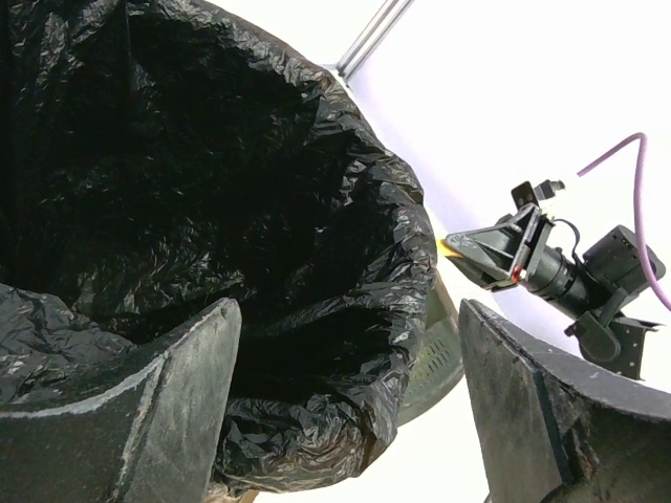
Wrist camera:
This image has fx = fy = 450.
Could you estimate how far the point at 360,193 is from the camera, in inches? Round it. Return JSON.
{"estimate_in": 10}

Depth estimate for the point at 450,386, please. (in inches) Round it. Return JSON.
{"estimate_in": 20}

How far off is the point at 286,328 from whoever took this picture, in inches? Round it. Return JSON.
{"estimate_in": 9}

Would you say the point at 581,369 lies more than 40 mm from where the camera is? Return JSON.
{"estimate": true}

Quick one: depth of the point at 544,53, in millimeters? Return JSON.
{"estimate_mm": 706}

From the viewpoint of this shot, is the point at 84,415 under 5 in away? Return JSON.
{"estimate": true}

